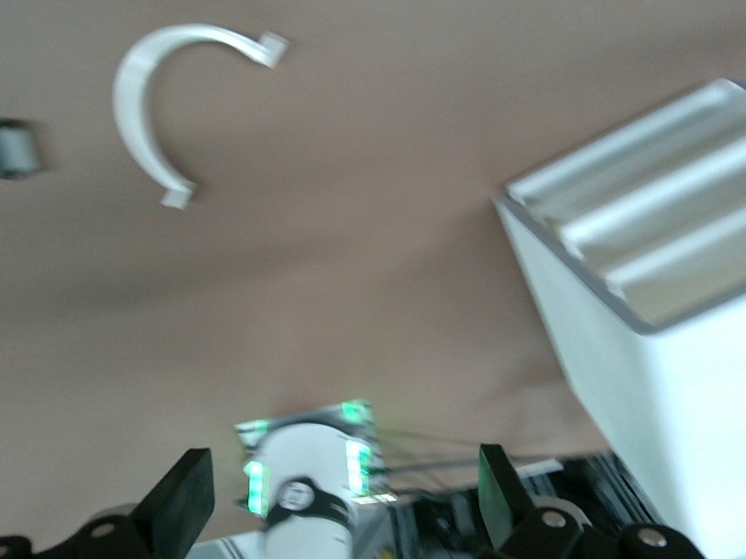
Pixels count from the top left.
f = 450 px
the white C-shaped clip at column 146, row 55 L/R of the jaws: left
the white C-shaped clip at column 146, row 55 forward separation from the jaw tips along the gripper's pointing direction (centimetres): 26.8
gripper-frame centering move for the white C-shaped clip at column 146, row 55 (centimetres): left: 20.1, up: 25.0
